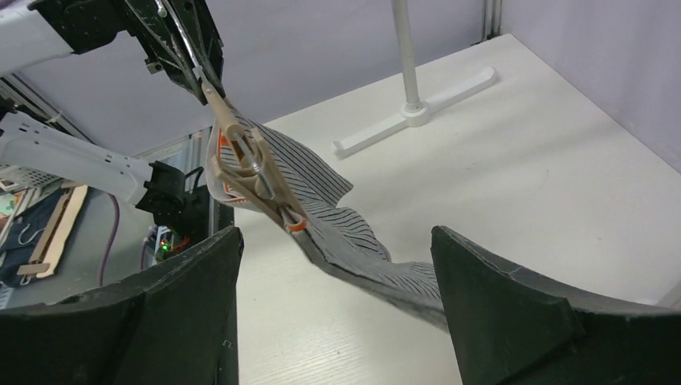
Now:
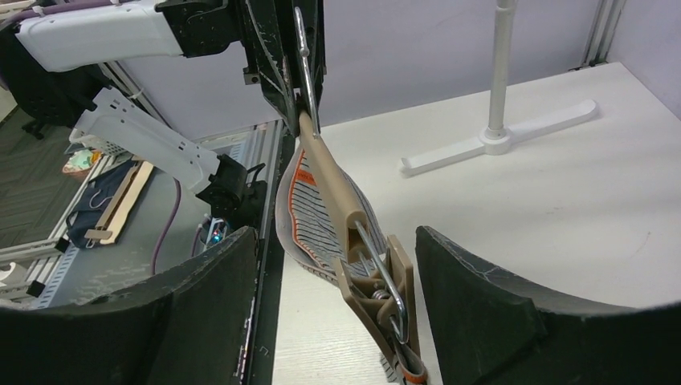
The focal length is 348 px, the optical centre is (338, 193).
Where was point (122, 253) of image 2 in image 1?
[64, 283]
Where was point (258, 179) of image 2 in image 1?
[199, 184]
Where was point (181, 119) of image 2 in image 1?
[110, 139]
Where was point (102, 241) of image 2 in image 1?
[39, 275]
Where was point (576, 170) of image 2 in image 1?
[486, 128]
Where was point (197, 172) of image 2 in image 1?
[131, 181]
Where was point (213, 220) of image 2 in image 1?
[158, 231]
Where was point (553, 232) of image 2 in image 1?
[473, 184]
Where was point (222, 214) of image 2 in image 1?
[167, 220]
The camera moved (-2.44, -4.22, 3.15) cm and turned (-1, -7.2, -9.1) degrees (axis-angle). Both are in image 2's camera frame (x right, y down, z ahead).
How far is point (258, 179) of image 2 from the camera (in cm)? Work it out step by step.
Same point in image 1: (199, 184)
Lens distortion: small
With the camera's turn undone = (199, 184) rotated by (1, 7.2, 9.1) degrees = (251, 161)
Parallax in y = 161 - 179 = -18 px
Pixels from centre = 161 - 193 = -32 px
Depth = (focal length * move down - pixels from centre * move ahead) / parallax = (348 * (-4.22) - (-32) * 3.15) / (-18) = (-1468.56 - (-100.8)) / (-18) = -1367.76 / (-18) = 76.0 cm
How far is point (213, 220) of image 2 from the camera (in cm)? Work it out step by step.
Same point in image 1: (158, 231)
Lens distortion: small
With the camera's turn undone = (158, 231) rotated by (1, 7.2, 9.1) degrees = (207, 199)
Parallax in y = 199 - 220 = -21 px
Pixels from centre = 199 - 193 = 6 px
Depth = (focal length * move down - pixels from centre * move ahead) / parallax = (348 * (-4.22) - 6 * 3.15) / (-21) = (-1468.56 - 18.9) / (-21) = -1487.46 / (-21) = 70.8 cm
